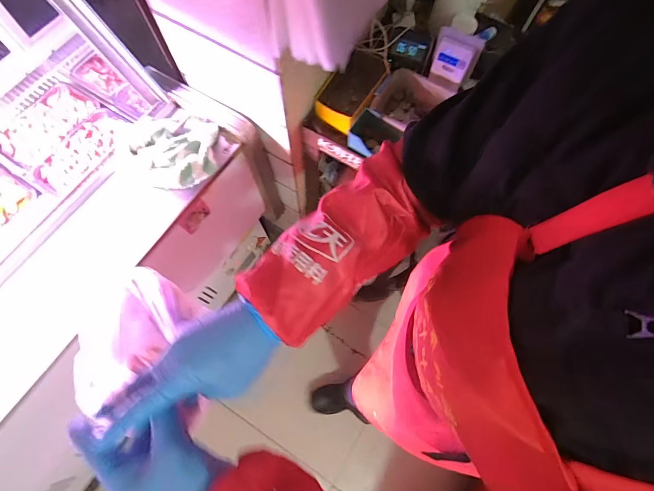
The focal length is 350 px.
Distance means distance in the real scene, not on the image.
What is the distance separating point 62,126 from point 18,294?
639 millimetres

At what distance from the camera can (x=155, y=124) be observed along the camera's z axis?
76.0cm

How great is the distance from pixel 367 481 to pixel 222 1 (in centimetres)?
146.0

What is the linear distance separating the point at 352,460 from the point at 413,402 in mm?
898

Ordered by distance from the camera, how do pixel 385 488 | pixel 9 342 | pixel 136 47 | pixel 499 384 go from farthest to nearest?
1. pixel 136 47
2. pixel 385 488
3. pixel 9 342
4. pixel 499 384

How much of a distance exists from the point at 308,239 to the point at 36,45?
4.502 ft

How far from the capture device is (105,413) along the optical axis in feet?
1.065

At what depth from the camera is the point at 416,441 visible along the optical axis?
1.889ft

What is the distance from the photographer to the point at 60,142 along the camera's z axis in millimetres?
1086

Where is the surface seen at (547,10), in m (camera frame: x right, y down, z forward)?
(0.733, -0.778, 1.168)

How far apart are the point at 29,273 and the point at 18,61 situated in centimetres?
87.5

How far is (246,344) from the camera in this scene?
332 mm

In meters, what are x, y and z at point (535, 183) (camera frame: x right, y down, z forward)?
(0.138, -0.041, 0.233)

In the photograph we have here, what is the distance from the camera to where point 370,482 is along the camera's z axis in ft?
4.170

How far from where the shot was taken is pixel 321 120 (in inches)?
29.27

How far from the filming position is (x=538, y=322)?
0.204 meters

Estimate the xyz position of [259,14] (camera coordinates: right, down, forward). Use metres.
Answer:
(-0.098, -0.337, 0.513)

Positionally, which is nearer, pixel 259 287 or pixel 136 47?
pixel 259 287

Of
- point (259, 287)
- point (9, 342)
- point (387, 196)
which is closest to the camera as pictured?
point (259, 287)

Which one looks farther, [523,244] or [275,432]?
[275,432]

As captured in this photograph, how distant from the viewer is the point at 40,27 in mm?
1111

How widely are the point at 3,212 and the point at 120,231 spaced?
1.765ft
